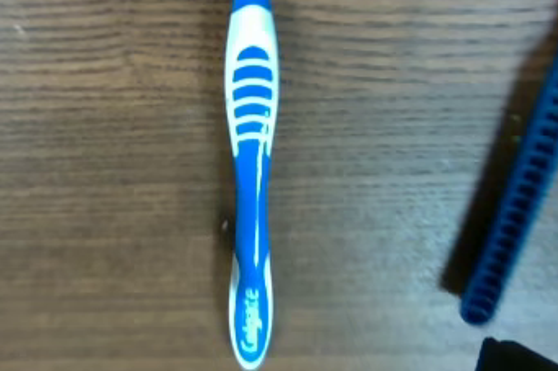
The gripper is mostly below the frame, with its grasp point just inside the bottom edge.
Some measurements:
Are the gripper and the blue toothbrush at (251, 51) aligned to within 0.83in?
no

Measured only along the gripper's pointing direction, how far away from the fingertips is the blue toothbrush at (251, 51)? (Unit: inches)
Roughly 2.0in.

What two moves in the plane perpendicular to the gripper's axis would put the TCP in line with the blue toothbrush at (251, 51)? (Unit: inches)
Right: 0.1in and up: 1.7in.

